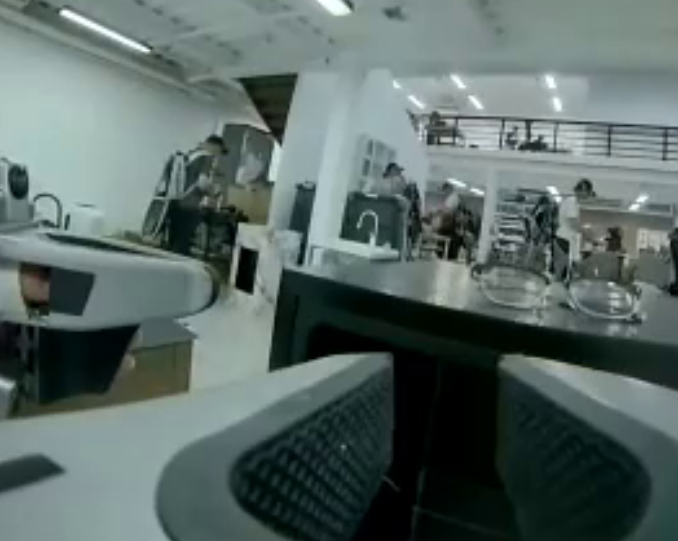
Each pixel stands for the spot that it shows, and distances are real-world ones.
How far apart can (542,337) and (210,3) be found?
4455 mm

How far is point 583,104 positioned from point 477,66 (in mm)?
1921

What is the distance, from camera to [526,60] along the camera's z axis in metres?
2.785

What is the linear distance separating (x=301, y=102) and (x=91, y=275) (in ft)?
15.476

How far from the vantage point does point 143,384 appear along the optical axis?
0.950 meters

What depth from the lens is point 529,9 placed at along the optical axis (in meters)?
2.332

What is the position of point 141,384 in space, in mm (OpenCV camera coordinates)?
(-464, 275, 944)

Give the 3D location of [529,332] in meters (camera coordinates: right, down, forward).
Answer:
(0.120, 0.045, 0.240)

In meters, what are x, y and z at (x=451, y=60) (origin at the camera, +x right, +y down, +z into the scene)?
(0.991, -1.941, 3.189)

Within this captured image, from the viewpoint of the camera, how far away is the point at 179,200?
14.411ft

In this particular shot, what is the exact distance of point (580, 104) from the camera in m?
3.908

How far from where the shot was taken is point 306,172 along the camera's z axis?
14.653ft

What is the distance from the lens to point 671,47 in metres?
2.027

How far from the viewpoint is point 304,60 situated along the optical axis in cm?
420.5

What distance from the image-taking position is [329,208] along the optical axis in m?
3.935

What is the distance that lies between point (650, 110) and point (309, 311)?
206.32 inches
